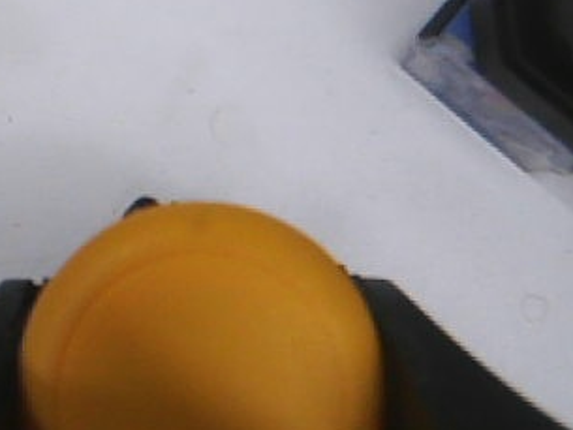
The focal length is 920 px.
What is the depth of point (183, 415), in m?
0.094
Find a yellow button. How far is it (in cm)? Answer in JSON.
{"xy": [205, 357], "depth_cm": 9.5}
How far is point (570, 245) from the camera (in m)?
0.178
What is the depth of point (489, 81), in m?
0.155
